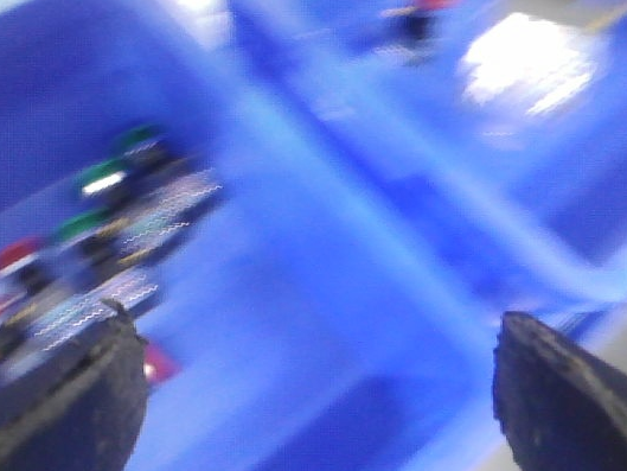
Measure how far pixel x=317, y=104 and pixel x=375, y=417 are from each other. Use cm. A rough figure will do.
20 cm.
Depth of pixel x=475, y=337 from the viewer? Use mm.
256 mm.
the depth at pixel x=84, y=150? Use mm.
431 mm.
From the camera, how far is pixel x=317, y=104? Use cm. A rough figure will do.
33 cm.
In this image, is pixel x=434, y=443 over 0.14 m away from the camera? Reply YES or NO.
YES.
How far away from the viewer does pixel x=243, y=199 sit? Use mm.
407 mm.
